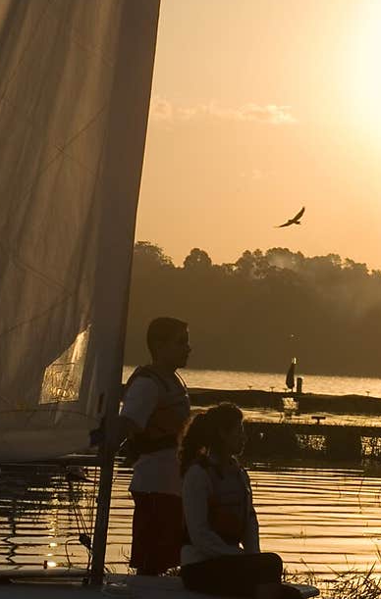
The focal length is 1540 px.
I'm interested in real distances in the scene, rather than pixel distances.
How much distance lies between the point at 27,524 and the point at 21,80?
41.0ft

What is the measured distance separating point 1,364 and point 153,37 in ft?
9.00

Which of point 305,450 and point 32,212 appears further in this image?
point 305,450

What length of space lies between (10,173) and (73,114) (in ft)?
2.12

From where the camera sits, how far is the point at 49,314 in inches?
456

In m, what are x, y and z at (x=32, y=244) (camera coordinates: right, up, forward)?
(-1.17, 0.41, 11.57)

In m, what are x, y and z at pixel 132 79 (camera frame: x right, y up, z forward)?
(-0.45, 1.68, 11.72)

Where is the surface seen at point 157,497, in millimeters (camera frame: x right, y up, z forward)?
(-244, -1493, 11897)

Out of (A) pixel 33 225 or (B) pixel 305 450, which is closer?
(A) pixel 33 225

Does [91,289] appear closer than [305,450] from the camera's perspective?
Yes

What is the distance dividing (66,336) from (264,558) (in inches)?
88.8

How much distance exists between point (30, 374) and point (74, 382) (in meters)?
0.33

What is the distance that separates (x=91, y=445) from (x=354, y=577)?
658 cm

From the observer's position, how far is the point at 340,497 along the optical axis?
3290 cm

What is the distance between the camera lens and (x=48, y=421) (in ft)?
38.0

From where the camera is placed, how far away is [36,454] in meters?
11.5

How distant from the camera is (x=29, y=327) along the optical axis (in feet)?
37.9

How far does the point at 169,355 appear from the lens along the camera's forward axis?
1148 cm

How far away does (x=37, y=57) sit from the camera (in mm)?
11623

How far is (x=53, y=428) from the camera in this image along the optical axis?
1158cm

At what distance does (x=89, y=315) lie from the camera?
11.7 meters
